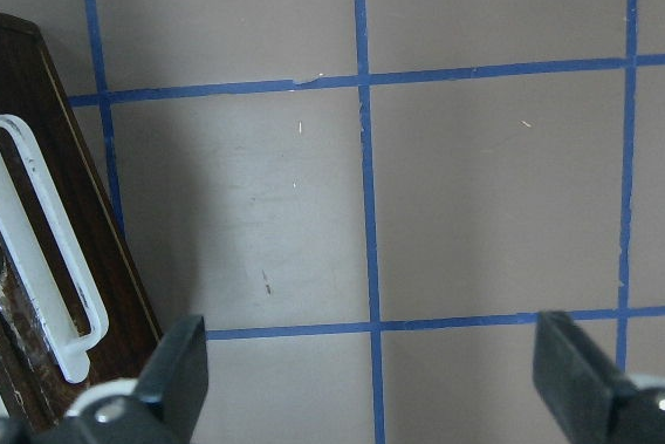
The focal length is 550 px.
**Question:** Which side would I find the handle at (28, 234) on relative to my fingers, left or right?
a. right
b. left
**Answer:** b

**Question:** By how much should the gripper move forward to bring its tips level with the handle at (28, 234)?
a. 14 cm
b. 20 cm
**Answer:** b

